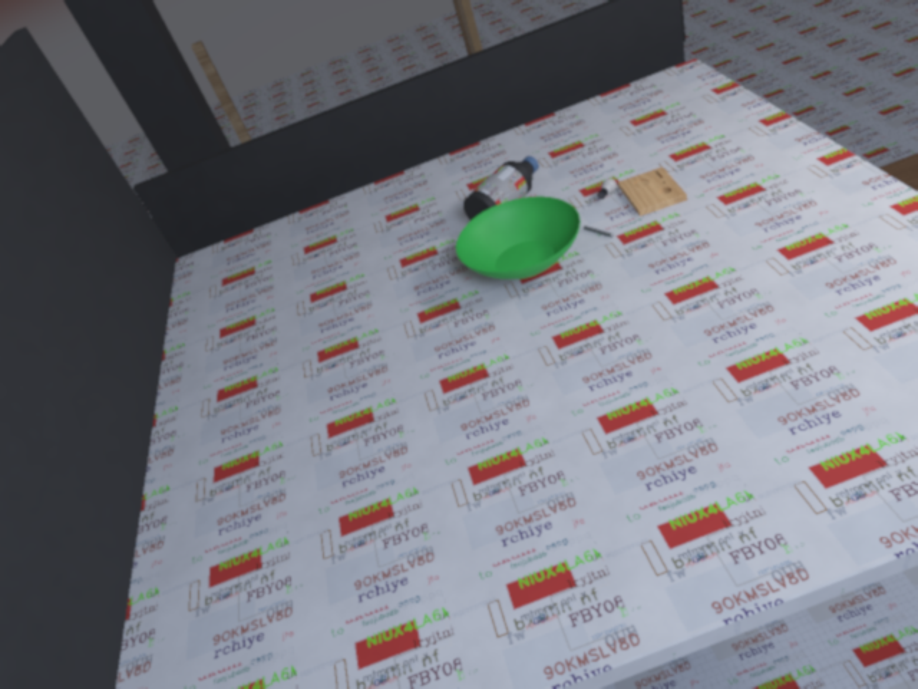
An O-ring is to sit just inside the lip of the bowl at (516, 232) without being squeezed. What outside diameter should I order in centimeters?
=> 18.3 cm.
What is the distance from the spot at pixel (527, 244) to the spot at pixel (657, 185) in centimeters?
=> 22.2 cm.
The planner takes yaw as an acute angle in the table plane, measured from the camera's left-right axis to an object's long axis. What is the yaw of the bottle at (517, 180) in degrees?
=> 51 deg.
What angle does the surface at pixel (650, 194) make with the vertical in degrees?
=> 89 deg.
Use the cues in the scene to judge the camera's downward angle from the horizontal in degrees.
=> 39 deg.
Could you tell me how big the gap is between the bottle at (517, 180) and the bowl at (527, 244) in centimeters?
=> 1.3 cm.
